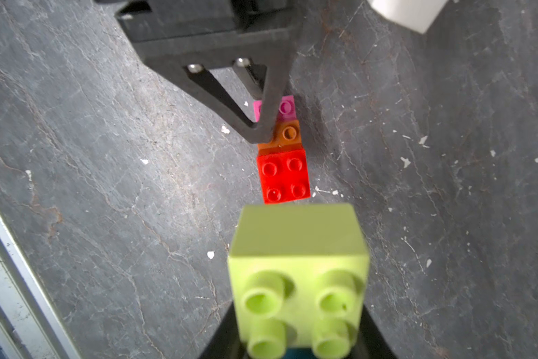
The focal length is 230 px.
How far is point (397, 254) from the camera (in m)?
0.24
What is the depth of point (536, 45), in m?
0.21
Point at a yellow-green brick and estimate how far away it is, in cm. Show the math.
Position in the image: (298, 252)
Edge pixels: (231, 283), (366, 281)
Apparent span = sqrt((366 - 231)^2 + (283 - 281)^2) = 135 px
True span: about 3.6 cm
Depth = focal length * true span / apparent span = 230 * 3.6 / 135 = 6.1 cm
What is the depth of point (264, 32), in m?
0.09
